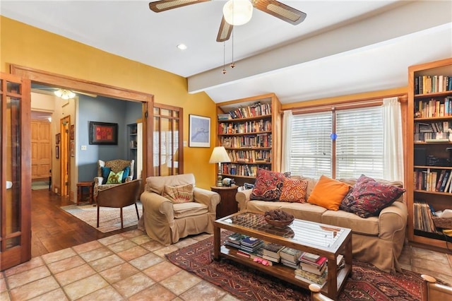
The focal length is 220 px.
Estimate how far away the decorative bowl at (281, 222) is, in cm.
210.5
